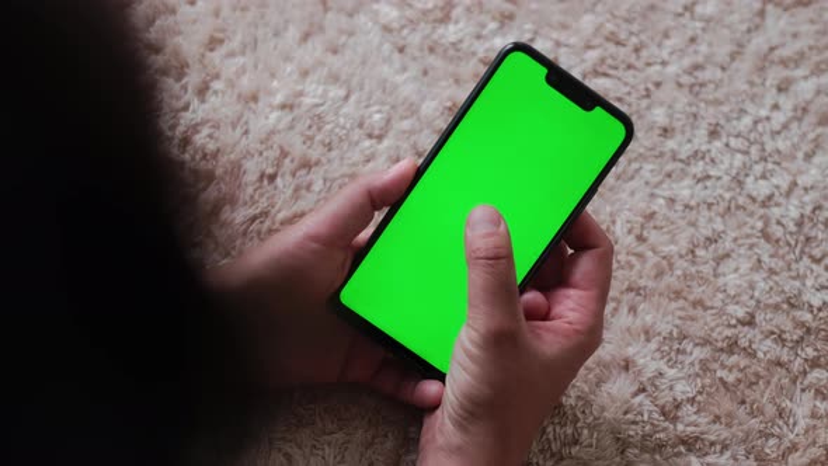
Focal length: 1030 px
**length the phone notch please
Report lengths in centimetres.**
2.6 cm

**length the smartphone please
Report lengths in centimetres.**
14.4 cm

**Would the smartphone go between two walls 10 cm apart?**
Yes

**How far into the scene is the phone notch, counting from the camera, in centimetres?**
44.8 cm

